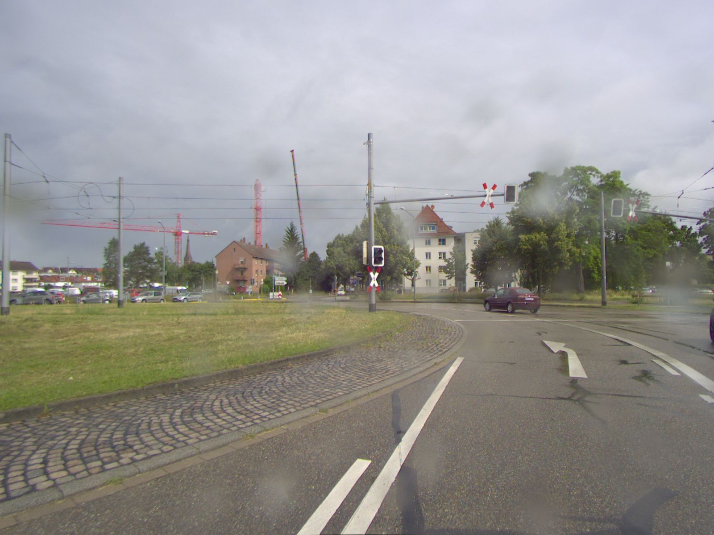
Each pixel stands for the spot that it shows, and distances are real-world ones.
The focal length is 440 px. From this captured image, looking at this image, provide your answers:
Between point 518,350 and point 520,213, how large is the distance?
33103mm

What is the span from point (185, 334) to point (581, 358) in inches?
338

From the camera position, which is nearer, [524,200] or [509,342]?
[509,342]

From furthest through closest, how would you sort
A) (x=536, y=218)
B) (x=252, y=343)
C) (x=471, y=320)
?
1. (x=536, y=218)
2. (x=471, y=320)
3. (x=252, y=343)

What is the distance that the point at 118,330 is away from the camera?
1117 cm

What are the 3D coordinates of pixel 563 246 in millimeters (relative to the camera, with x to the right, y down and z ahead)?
(18425, -1765, 38729)

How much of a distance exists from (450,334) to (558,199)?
1326 inches

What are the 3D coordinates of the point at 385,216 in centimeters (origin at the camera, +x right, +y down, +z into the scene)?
(354, -598, 5418)

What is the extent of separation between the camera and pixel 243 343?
9202mm

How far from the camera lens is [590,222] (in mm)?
40617

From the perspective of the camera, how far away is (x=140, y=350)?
829 centimetres

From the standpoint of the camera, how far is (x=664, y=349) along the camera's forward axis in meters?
9.52

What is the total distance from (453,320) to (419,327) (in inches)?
123

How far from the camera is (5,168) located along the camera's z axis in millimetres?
22038

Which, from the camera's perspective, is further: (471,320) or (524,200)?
(524,200)

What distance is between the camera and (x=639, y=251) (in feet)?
160

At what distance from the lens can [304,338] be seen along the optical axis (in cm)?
960

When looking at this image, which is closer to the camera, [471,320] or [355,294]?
[471,320]

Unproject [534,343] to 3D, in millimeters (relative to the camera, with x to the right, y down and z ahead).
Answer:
(4155, 1720, 10136)

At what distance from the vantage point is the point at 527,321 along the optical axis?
1596cm

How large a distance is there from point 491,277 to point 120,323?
4680 centimetres

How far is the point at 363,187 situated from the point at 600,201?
2969 cm

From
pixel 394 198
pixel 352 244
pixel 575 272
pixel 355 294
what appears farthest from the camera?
pixel 355 294
